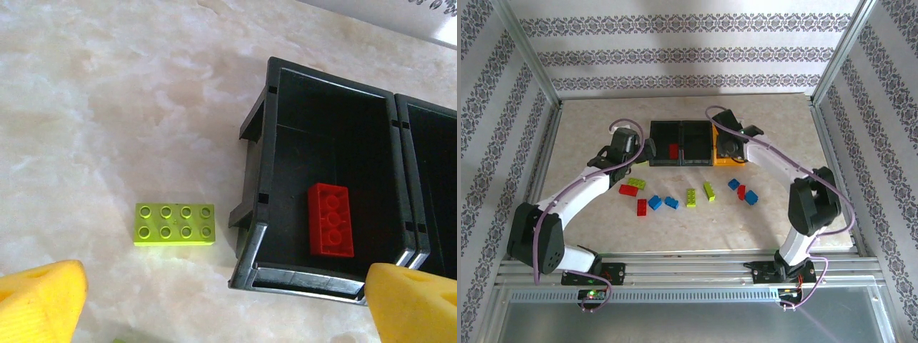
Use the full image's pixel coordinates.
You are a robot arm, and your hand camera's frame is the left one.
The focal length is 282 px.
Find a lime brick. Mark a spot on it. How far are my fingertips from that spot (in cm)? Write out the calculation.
Where the fingertips would meet: at (226, 276), depth ≈ 9.4 cm
Lime brick: at (175, 224), depth ≈ 22.2 cm
Ahead = object depth - fingertip depth = 22.2 - 9.4 = 12.8 cm
Right of the fingertips ≈ -3.9 cm
Down from the fingertips ≈ 0.5 cm
Straight-line distance = √(ahead² + right² + down²) = √(12.8² + (-3.9)² + 0.5²) = 13.4 cm
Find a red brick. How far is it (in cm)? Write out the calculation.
Position in the image: (330, 219)
Opposite edges: (329, 184), (332, 256)
Span in the image = √((332 - 329)² + (256 - 184)²) = 72 px
Actual span ≈ 6.4 cm
Distance from the camera = focal length × actual span / span in the image = 282 × 6.4 / 72 = 25.1 cm
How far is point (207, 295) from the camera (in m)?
0.227
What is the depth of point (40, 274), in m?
0.080
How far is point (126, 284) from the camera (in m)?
0.217
